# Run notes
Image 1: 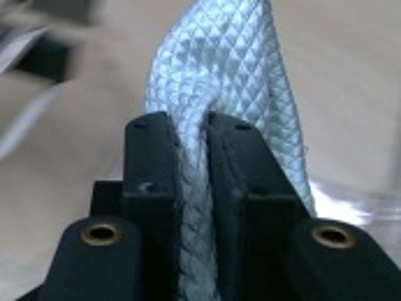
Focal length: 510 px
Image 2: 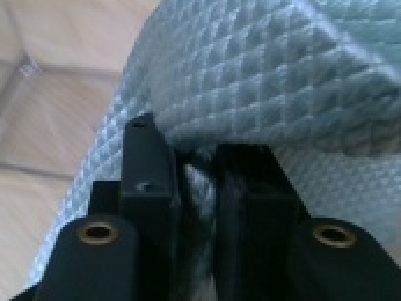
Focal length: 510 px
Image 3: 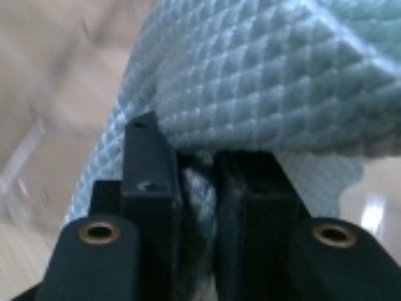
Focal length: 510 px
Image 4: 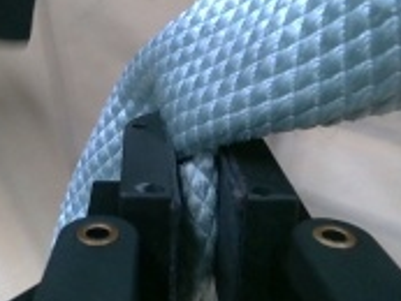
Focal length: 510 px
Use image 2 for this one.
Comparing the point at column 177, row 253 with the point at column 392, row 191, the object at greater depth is the point at column 392, row 191.
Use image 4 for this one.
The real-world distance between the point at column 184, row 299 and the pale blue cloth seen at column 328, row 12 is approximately 2.0 inches.
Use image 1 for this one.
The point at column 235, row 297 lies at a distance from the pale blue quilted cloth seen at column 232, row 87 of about 2.1 inches.
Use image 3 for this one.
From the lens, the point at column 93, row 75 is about 8.9 inches away.
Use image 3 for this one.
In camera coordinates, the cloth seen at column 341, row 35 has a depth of 2.6 inches.
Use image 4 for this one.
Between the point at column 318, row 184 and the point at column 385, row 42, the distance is 7.2 inches.
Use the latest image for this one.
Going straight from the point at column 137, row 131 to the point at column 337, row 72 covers 1.5 inches.
